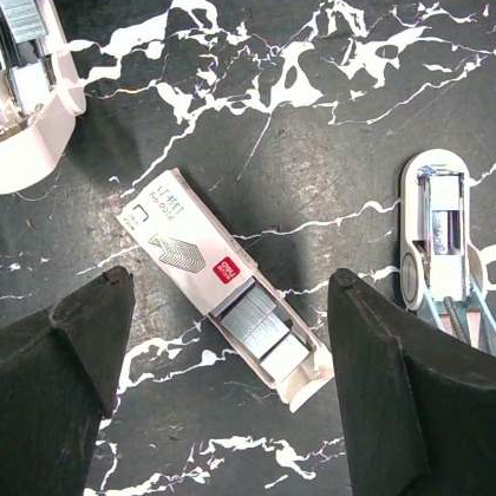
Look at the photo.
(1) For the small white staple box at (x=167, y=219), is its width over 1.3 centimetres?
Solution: Yep
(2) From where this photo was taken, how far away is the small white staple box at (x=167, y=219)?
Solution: Roughly 7.9 inches from the viewpoint.
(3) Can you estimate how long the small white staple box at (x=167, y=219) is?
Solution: About 4.4 inches, I think.
